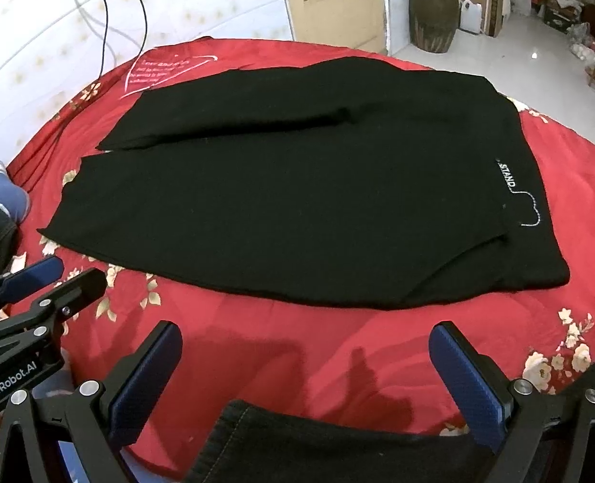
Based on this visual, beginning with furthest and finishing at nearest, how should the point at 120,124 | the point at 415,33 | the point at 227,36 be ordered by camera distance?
the point at 415,33, the point at 227,36, the point at 120,124

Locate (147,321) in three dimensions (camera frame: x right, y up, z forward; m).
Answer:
(-0.129, -0.069, 0.225)

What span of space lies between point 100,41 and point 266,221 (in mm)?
639

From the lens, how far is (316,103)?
0.965 feet

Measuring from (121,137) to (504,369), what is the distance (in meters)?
0.534

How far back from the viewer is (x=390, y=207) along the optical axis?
22.3cm

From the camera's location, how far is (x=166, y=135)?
0.328 m

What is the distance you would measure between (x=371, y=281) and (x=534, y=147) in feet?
0.878

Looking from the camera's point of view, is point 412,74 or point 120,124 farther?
point 120,124

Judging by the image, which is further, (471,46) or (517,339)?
(471,46)

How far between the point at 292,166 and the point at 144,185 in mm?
176

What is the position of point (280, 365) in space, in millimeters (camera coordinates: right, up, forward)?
(-12, -85, 191)

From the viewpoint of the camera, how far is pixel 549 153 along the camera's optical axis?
241mm

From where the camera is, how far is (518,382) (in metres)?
0.061

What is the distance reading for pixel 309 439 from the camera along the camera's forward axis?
0.475 ft

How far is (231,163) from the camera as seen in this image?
287 mm

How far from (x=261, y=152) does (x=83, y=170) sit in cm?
30.9

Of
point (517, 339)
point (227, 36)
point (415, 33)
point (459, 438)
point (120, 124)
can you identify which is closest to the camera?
point (459, 438)

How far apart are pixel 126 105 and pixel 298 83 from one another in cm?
35.6

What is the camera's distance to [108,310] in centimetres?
23.7

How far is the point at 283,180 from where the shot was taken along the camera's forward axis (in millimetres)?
261

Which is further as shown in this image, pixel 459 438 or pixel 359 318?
pixel 359 318

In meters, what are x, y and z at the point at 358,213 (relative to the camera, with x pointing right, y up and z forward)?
(0.047, 0.022, 0.227)
